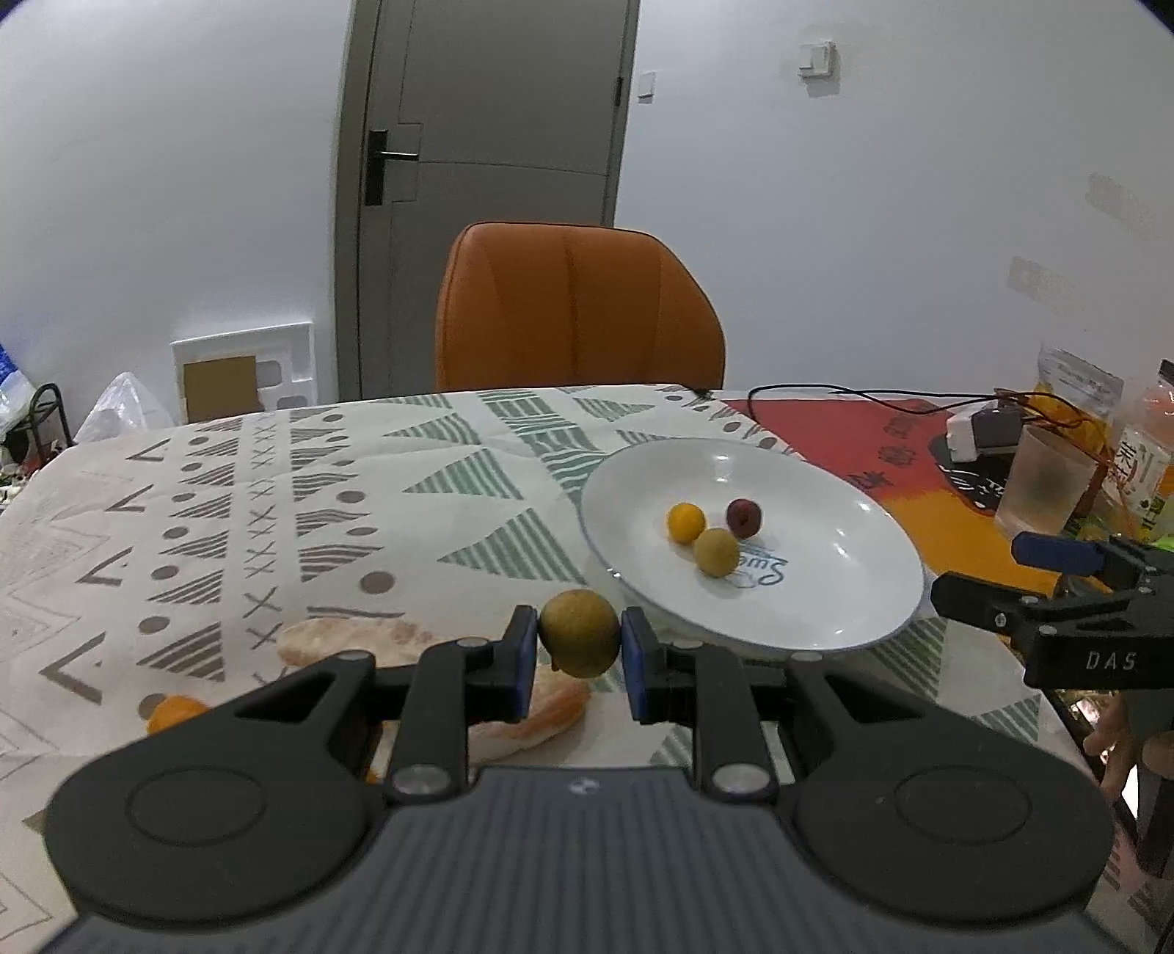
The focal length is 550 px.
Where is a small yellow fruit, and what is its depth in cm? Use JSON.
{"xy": [715, 551], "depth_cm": 29.1}
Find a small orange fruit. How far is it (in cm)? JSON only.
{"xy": [173, 707], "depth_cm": 14.4}
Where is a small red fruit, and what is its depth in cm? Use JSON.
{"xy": [743, 514], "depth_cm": 32.9}
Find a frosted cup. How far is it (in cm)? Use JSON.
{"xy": [1049, 475], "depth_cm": 34.2}
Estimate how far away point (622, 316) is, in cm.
82.3
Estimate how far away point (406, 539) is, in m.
0.297
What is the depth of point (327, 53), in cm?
103.0
